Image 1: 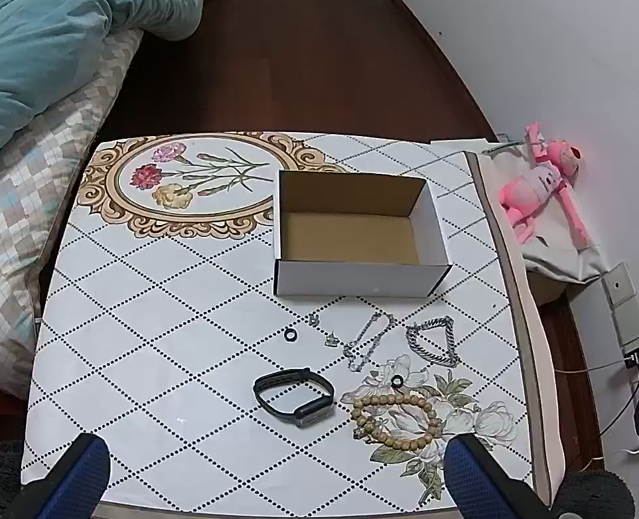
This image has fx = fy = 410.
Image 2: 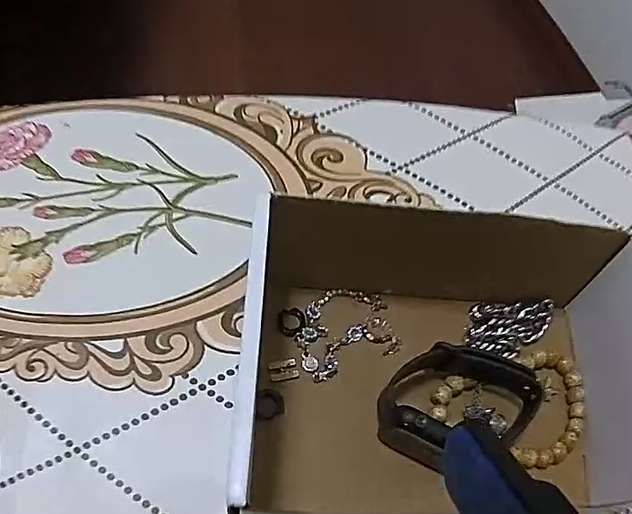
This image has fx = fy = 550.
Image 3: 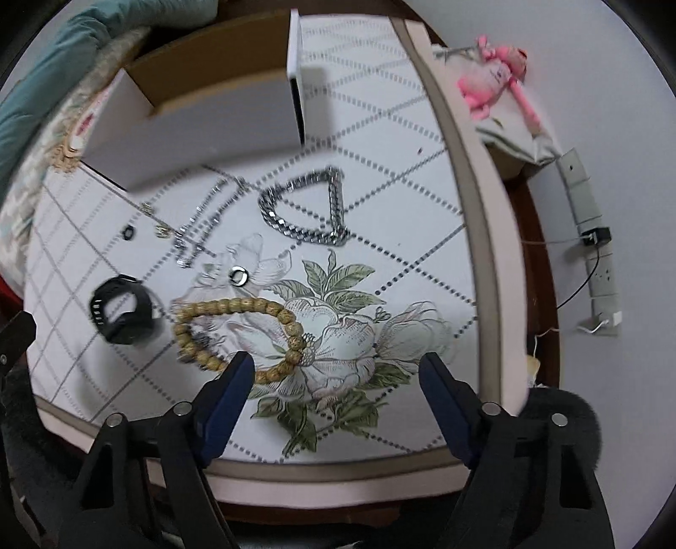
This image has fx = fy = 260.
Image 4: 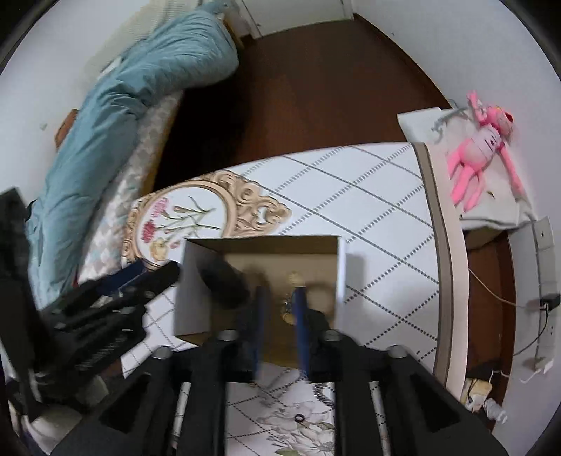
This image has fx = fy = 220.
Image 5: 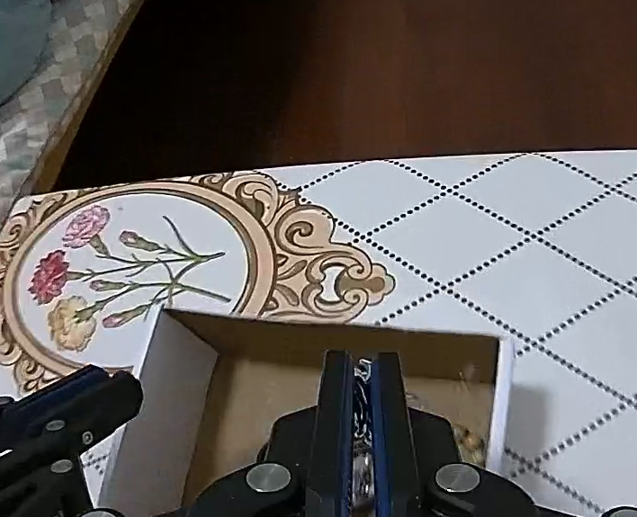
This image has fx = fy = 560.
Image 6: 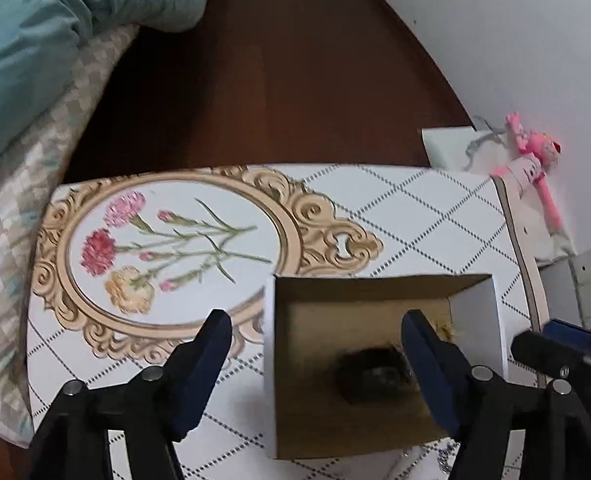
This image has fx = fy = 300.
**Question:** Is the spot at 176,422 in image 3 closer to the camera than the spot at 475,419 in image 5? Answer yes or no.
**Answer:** yes

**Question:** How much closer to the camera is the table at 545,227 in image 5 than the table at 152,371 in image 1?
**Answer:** 5 centimetres

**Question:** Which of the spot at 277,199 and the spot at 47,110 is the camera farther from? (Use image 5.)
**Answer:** the spot at 47,110

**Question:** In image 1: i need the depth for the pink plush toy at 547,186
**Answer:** about 87 centimetres

